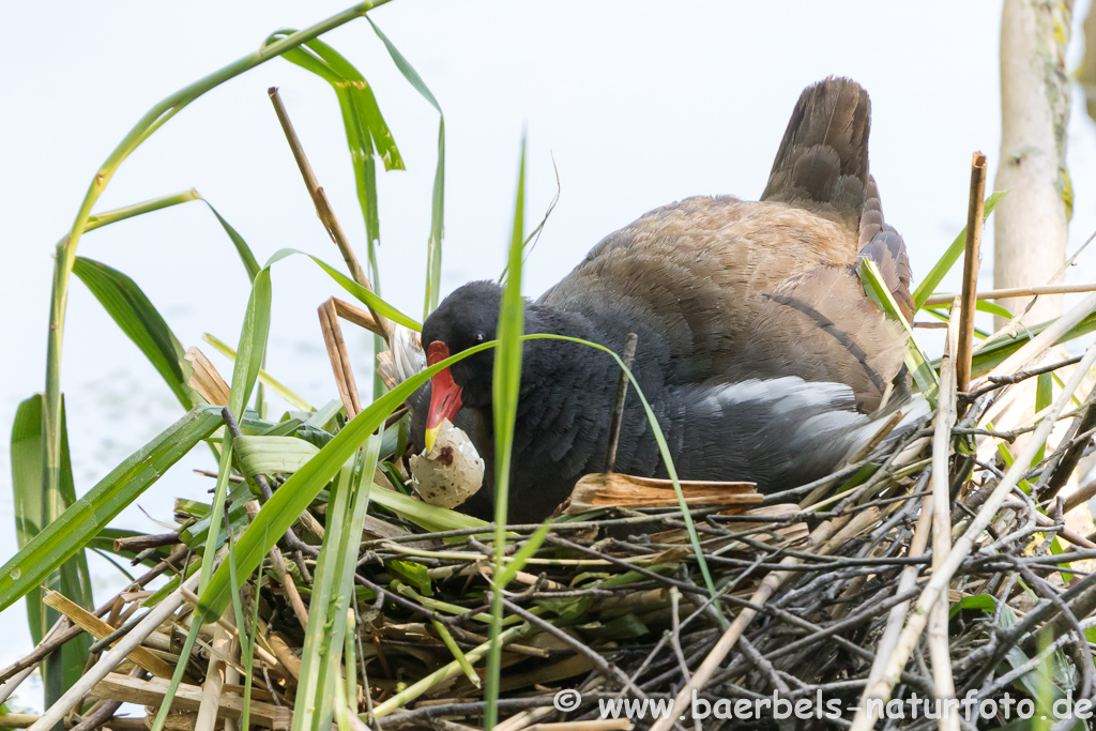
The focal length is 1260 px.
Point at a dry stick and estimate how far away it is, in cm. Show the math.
Pixel: (325, 208)
Edges: (269, 89), (386, 338)
Apparent size = √((386 − 269)² + (338 − 89)²) = 275 px
Actual size ≈ 14.7 cm
Depth = focal length × actual size / apparent size = 1260 × 14.7 / 275 = 67.4 cm
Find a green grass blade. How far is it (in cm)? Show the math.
Pixel: (31, 529)
Edges: (29, 399), (65, 688)
Apparent size = √((65 − 29)² + (688 − 399)²) = 291 px
Actual size ≈ 13.7 cm
Depth = focal length × actual size / apparent size = 1260 × 13.7 / 291 = 59.3 cm
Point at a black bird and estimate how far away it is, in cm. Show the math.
Pixel: (700, 332)
Edges: (420, 442), (898, 235)
Apparent size = √((898 − 420)² + (442 − 235)²) = 521 px
Actual size ≈ 28.0 cm
Depth = focal length × actual size / apparent size = 1260 × 28.0 / 521 = 67.7 cm
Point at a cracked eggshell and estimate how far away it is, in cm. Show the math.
Pixel: (447, 469)
Edges: (435, 504), (461, 430)
Apparent size = √((461 − 435)² + (504 − 430)²) = 78 px
Actual size ≈ 3.7 cm
Depth = focal length × actual size / apparent size = 1260 × 3.7 / 78 = 59.8 cm
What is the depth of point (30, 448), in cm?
59.6
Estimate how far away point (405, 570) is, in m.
0.55
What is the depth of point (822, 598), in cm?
51.7
